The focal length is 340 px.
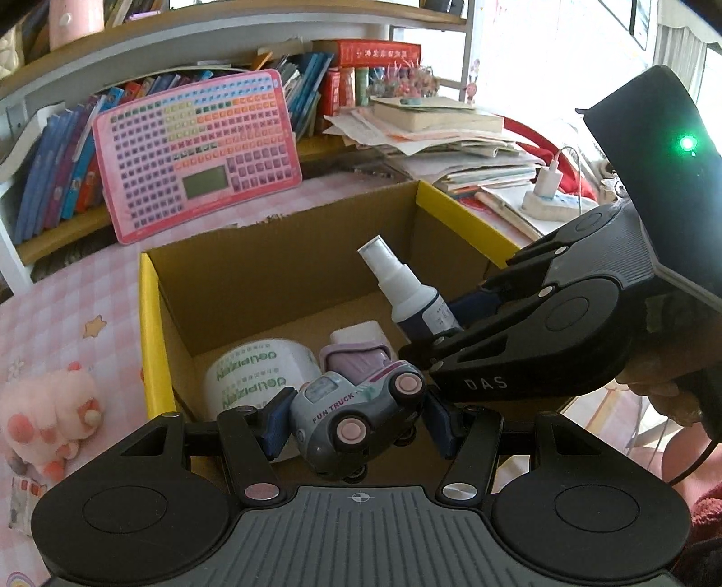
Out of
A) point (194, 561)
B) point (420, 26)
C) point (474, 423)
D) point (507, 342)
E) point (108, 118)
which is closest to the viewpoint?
point (194, 561)

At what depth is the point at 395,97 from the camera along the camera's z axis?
23.43 inches

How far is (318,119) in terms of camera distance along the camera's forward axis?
1.923 feet

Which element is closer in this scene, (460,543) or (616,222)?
(460,543)

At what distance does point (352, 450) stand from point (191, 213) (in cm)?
47.4

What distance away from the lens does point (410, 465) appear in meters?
0.223

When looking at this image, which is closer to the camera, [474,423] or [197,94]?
[474,423]

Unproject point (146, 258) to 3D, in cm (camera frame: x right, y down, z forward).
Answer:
(-14.8, -3.7, 19.5)

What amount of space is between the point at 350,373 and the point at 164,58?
71.2 centimetres

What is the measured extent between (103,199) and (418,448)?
1.973 ft

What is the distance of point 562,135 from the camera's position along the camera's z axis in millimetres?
1058

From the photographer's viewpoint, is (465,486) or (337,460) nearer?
(465,486)

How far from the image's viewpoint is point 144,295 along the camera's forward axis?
16.7 cm

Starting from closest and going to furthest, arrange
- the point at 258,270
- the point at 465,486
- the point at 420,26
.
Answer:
1. the point at 465,486
2. the point at 258,270
3. the point at 420,26

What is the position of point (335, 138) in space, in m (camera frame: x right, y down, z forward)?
(-0.051, -0.330, 0.584)

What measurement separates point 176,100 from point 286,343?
45.5cm

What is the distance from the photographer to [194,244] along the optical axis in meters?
0.213

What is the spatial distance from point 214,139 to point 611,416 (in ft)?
2.041

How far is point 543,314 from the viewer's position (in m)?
0.110

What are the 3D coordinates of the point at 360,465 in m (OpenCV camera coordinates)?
(-0.001, 0.057, 0.117)

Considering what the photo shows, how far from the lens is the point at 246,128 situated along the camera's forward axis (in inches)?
17.95

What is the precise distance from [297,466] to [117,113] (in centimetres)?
53.2

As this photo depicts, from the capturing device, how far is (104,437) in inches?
8.33
